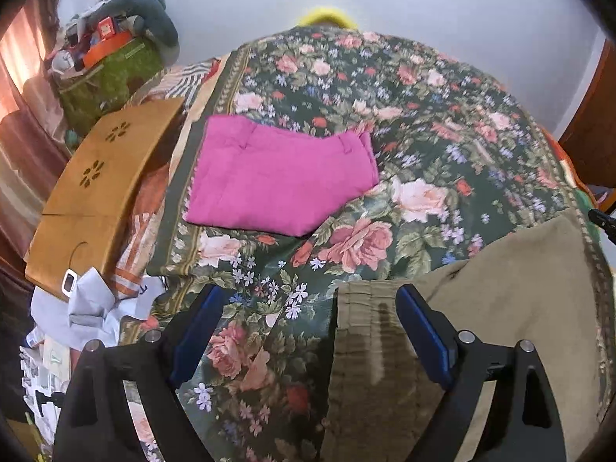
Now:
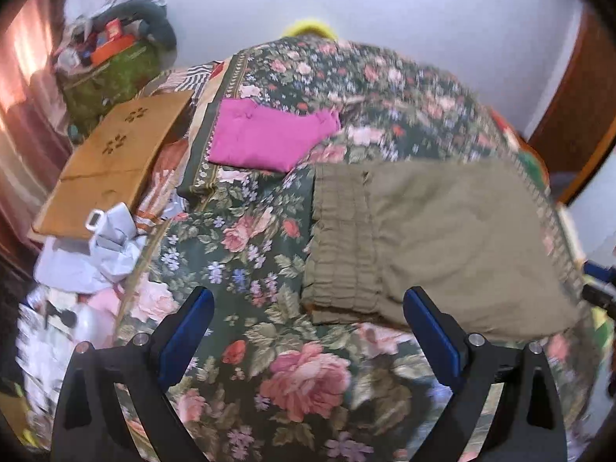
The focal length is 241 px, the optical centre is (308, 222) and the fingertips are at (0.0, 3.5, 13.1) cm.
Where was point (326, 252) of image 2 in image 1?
out of view
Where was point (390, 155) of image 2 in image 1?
[453, 235]
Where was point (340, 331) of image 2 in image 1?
out of view
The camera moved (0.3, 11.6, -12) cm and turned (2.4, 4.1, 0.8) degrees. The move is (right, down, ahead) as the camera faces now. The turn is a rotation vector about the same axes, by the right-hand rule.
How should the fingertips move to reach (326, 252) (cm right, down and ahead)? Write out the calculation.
Match in image 1: out of view, so can't triangulate
Depth by eye ~ 17.5 cm
Right of the camera = (x - centre x) * depth / focal length = (326 - 308) * 17.5 / 241 = 1.3 cm
Down from the camera = (y - centre y) * depth / focal length = (252 - 222) * 17.5 / 241 = 2.2 cm
Offset = (right, down, depth) - fingertips = (1.3, 2.2, 17.5) - (0.0, 3.5, 13.1) = (1.3, -1.3, 4.4) cm
Between the fingers? no
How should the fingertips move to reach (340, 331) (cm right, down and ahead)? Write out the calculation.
Match in image 1: out of view, so can't triangulate
Depth by eye ~ 15.8 cm
Right of the camera ~ 2.3 cm
Down from the camera ~ 7.7 cm
Offset = (right, down, depth) - fingertips = (2.3, 7.7, 15.8) - (0.0, 3.5, 13.1) = (2.3, 4.2, 2.7) cm
Between the fingers? no
